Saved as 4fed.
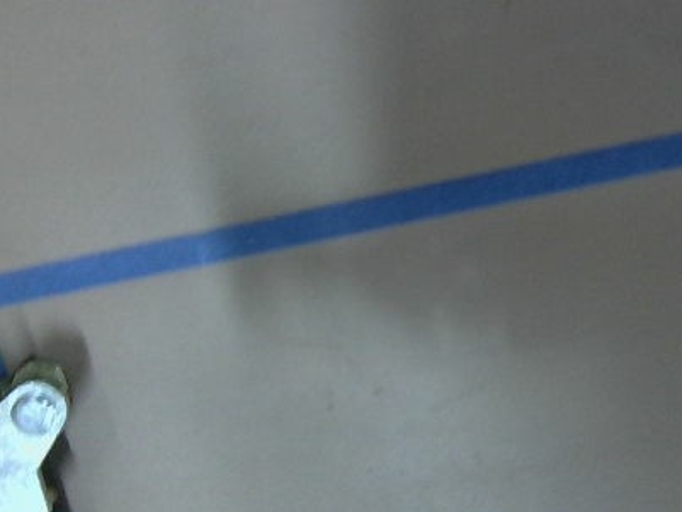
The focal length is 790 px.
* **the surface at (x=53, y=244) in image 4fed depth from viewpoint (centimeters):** 19.8
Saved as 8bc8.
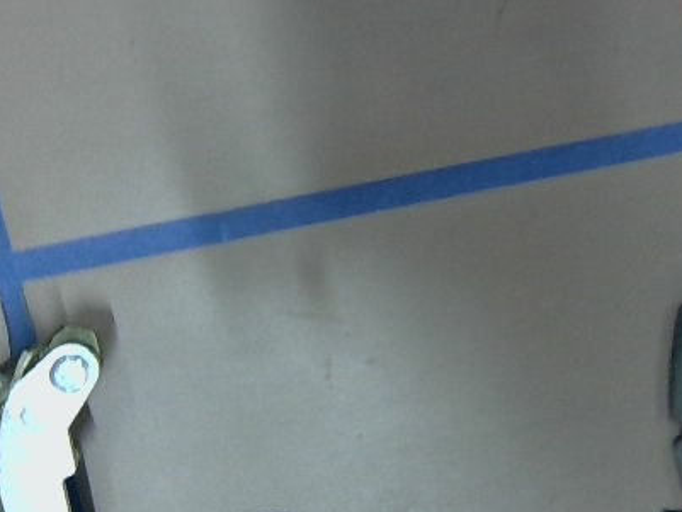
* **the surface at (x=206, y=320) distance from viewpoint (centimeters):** 26.2
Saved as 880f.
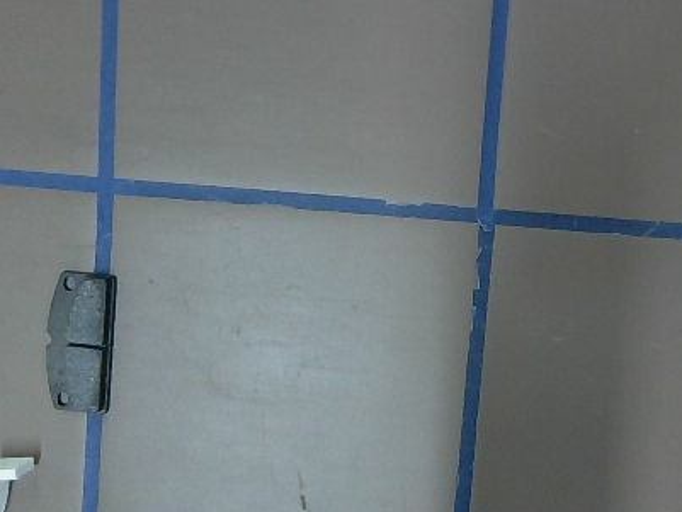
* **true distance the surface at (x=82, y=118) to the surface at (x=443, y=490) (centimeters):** 32.9
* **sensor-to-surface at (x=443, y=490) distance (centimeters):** 50.6
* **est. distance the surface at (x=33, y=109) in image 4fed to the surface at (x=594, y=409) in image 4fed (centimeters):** 15.8
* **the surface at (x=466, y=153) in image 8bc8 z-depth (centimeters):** 25.3
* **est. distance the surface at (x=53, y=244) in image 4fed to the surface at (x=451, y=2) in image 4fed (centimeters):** 11.2
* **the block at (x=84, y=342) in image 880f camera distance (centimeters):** 51.4
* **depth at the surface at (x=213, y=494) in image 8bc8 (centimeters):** 27.2
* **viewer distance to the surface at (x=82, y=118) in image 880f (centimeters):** 51.0
